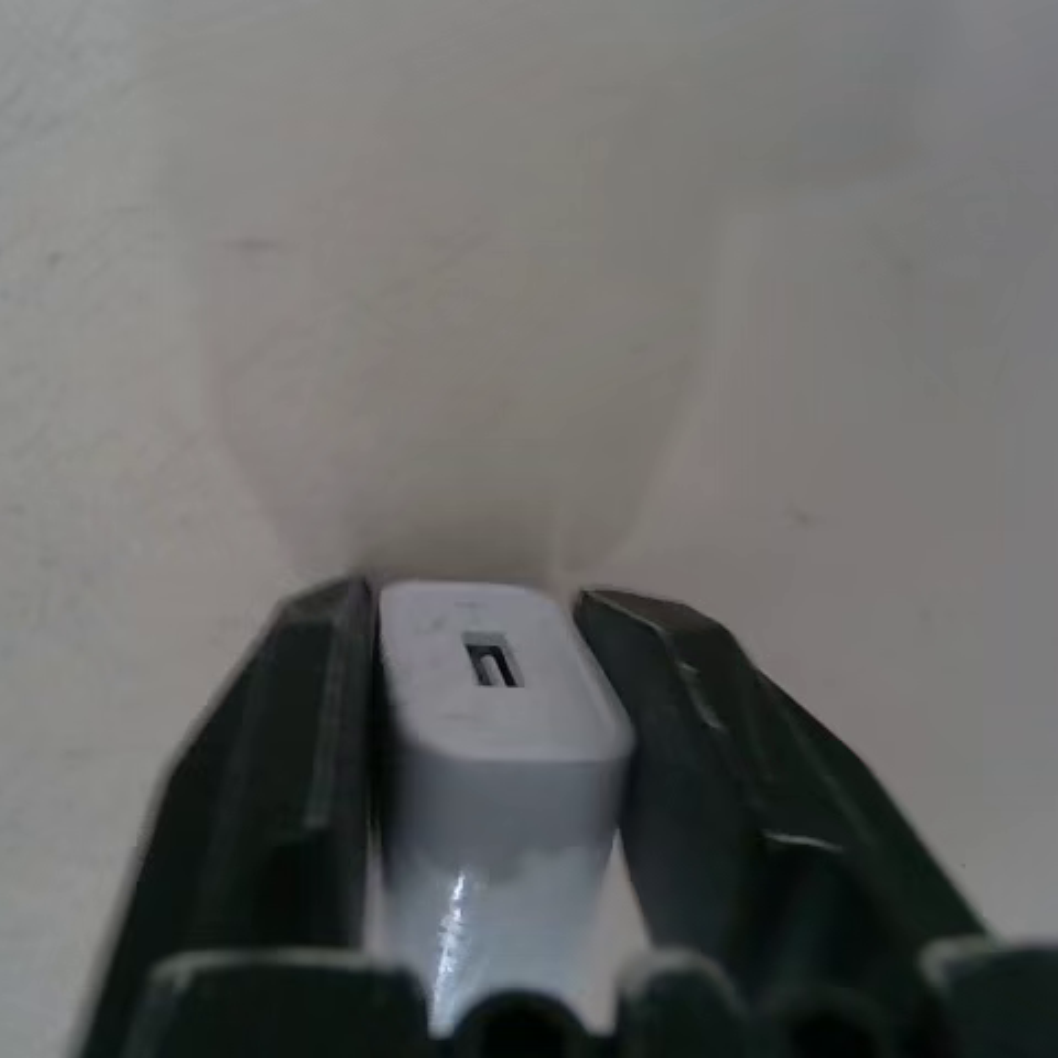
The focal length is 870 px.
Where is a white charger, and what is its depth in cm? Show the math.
Position in the image: (510, 748)
Endpoints: (386, 807), (617, 804)
Apparent size = sqrt((617 - 386)^2 + (807 - 804)^2) = 231 px
Real size ≈ 2.1 cm
Depth = focal length * real size / apparent size = 870 * 2.1 / 231 = 7.9 cm
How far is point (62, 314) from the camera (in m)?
0.092
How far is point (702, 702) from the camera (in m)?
0.072
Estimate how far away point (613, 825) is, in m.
0.082
